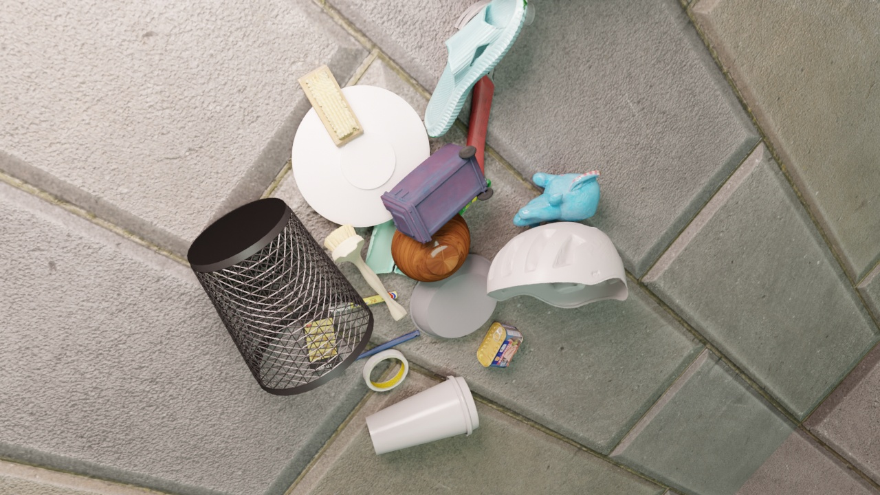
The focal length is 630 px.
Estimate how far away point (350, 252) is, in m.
1.068
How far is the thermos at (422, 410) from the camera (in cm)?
133.9
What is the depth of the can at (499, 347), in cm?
138.0
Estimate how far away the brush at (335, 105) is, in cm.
94.7
